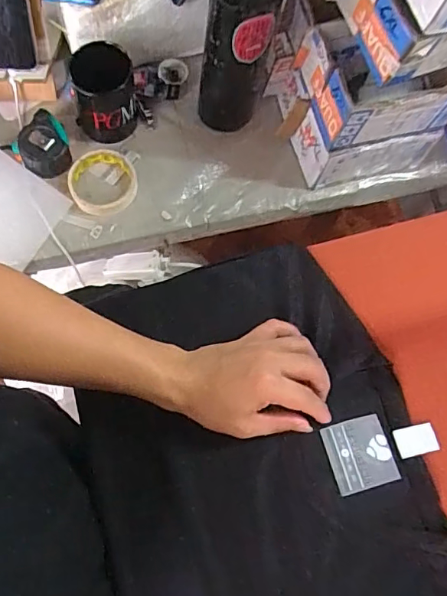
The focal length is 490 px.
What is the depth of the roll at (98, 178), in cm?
68.2
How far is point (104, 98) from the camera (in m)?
0.633
